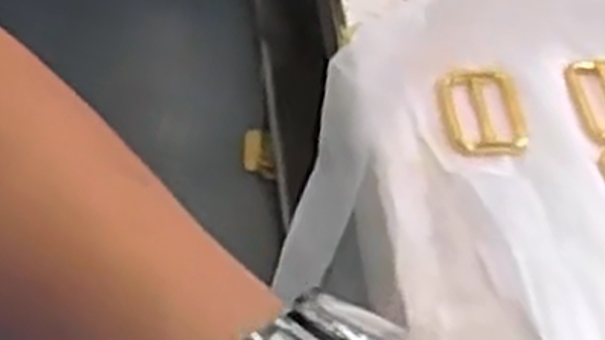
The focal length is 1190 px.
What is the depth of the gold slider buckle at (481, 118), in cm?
48.7
